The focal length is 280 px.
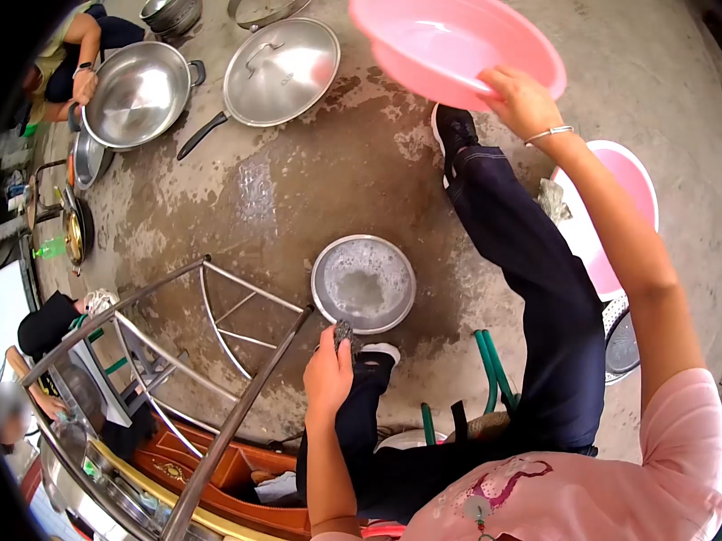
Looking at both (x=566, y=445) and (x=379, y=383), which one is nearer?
(x=566, y=445)

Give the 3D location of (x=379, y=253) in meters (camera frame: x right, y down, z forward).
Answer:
(0.045, -0.041, 0.662)

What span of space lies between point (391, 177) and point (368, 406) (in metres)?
0.53

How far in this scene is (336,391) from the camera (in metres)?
0.36

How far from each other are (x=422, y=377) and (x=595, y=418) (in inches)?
21.83

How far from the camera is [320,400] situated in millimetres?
353

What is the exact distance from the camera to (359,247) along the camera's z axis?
2.188ft

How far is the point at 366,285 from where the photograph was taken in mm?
699

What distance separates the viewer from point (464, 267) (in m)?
0.67

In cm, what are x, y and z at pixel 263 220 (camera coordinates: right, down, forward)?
(-27.1, -13.9, 72.7)

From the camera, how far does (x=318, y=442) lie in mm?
333

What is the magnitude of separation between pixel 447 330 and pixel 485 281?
17.4cm

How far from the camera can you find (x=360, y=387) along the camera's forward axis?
1.879ft

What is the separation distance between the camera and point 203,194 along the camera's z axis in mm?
729

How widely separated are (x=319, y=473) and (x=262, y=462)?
927 millimetres

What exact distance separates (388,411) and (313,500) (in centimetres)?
61.4

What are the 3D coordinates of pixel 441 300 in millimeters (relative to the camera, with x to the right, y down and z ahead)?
(210, 78, 705)

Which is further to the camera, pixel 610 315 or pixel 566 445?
pixel 610 315

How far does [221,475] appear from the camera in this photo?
79.7cm

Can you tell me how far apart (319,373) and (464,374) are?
577 millimetres
